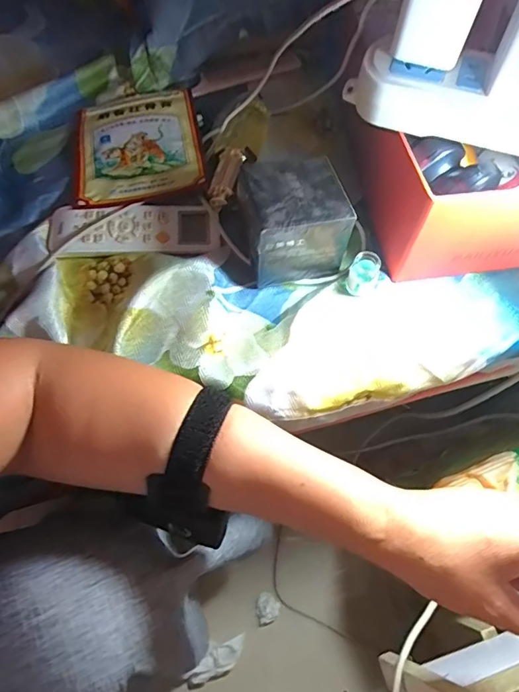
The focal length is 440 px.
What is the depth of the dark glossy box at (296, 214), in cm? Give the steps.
Edges: (291, 158), (291, 281)
Physical size ≈ 9.3 cm
Size in the image = 281 − 158 = 123 px
Depth = focal length × physical size ÷ size in the image = 440 × 9.3 ÷ 123 = 33.3 cm
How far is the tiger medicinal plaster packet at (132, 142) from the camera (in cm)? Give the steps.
Edges: (76, 153), (202, 153)
Physical size ≈ 11.3 cm
Size in the image = 202 − 76 = 126 px
Depth = focal length × physical size ÷ size in the image = 440 × 11.3 ÷ 126 = 39.5 cm
